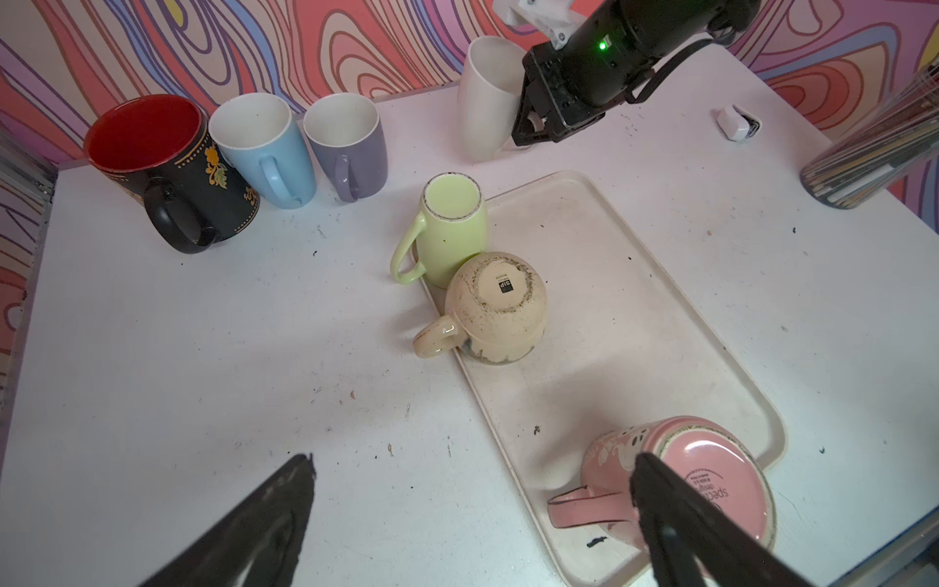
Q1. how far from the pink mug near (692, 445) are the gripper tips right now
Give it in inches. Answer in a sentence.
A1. The straight-line distance between the gripper tips and the pink mug near (692, 445) is 7.8 inches.

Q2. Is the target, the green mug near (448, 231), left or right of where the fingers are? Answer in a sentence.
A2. For alignment with the green mug near (448, 231), the direction of travel is left.

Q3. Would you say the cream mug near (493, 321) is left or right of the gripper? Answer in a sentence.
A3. To center on the cream mug near (493, 321), the arm must translate right.

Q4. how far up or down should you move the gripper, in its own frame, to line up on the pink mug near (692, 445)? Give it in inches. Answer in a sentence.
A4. In the gripper's own frame, the vertical correction needed to align with the pink mug near (692, 445) is 3.8 inches down.

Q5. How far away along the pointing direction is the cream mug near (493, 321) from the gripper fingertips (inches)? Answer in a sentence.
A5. Along the tool axis, the cream mug near (493, 321) sits beyond the tool tip by 6.9 inches.

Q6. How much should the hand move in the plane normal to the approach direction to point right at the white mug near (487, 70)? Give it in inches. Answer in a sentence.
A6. The in-plane displacement from the gripper axis to the white mug near (487, 70) amounts to 0.8 inches to the right and 4.9 inches up.

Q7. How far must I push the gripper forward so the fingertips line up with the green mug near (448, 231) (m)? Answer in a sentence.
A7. The green mug near (448, 231) lies ahead of the gripper tips, along the gripper axis, by 0.234 meters.

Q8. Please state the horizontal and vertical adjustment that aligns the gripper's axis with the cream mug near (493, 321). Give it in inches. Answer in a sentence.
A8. To line the gripper up with the cream mug near (493, 321) in its own frame, it should move 0.8 inches to the right and 2.4 inches down.

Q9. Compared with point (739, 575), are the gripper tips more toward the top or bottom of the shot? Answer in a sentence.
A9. The gripper tips are nearer the top of the shot than point (739, 575).

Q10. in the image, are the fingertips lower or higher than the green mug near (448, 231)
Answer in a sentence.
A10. In the image, the fingertips appear lower than the green mug near (448, 231).

